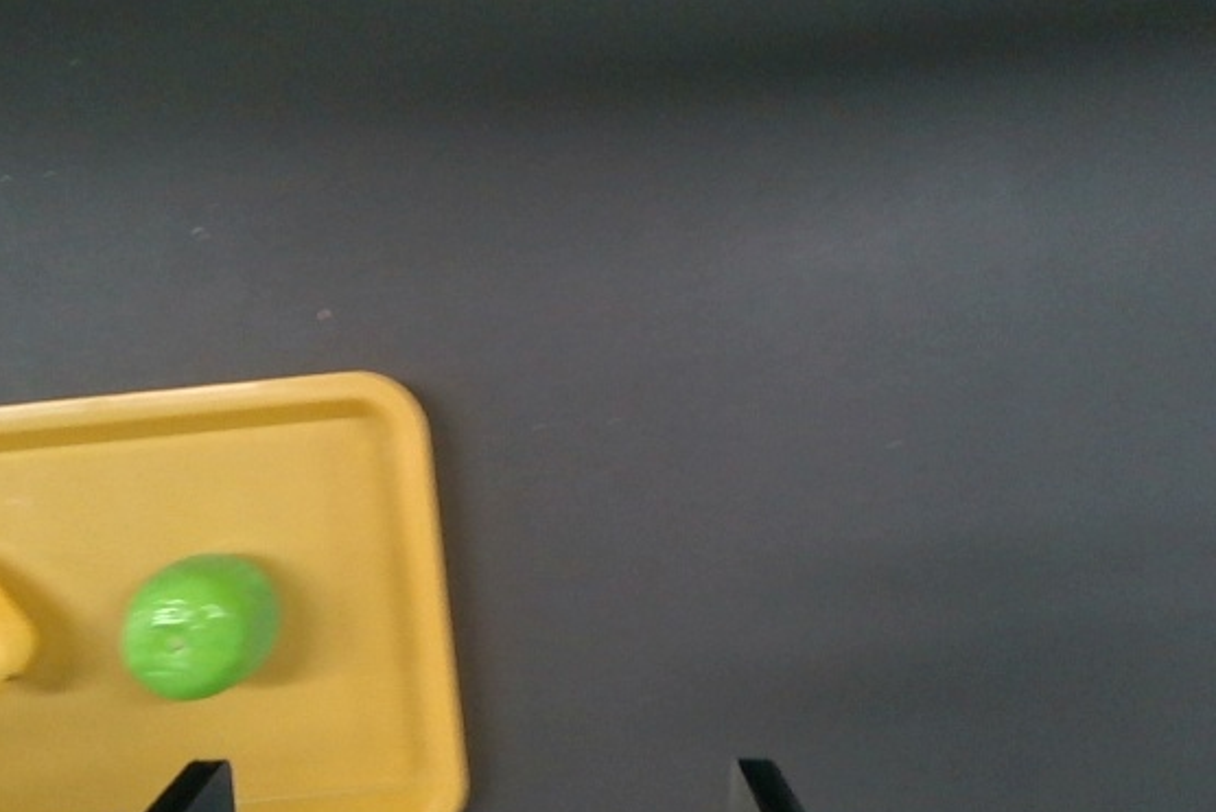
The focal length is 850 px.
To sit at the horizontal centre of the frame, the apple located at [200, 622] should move right.
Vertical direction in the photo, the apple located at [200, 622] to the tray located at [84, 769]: down.
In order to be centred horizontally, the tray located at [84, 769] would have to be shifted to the right.
